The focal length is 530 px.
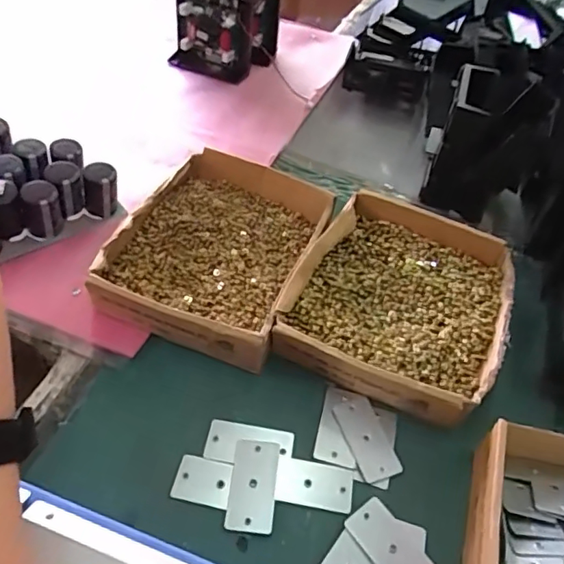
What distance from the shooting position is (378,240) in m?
0.587

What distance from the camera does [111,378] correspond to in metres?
0.458

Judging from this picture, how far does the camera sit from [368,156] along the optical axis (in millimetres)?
738

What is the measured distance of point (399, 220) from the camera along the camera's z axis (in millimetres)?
592

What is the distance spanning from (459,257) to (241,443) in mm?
312

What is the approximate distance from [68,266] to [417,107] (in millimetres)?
572

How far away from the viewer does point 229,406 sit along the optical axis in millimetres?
457

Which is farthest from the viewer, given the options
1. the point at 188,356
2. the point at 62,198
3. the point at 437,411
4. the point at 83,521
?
the point at 62,198

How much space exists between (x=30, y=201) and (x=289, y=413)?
0.324 m

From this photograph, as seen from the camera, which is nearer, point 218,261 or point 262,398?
point 262,398

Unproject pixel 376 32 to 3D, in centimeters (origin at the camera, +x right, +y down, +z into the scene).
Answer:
(15.4, -40.6, 85.9)

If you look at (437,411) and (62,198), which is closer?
(437,411)

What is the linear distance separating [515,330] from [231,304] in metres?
0.306

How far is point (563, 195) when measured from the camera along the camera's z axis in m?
0.559

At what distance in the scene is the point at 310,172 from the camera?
710 mm

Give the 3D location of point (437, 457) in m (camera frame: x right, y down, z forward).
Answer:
(0.129, 0.145, 0.436)

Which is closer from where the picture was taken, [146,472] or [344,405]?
[146,472]

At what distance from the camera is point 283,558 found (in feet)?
1.239

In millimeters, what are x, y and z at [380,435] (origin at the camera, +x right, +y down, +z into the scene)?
(83, 130, 446)

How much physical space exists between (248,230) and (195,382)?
18.6 cm

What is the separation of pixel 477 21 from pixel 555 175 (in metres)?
0.558

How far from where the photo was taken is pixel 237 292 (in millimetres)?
519

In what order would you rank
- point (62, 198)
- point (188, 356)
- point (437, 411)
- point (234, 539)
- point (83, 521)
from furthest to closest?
point (62, 198) > point (188, 356) > point (437, 411) > point (234, 539) > point (83, 521)
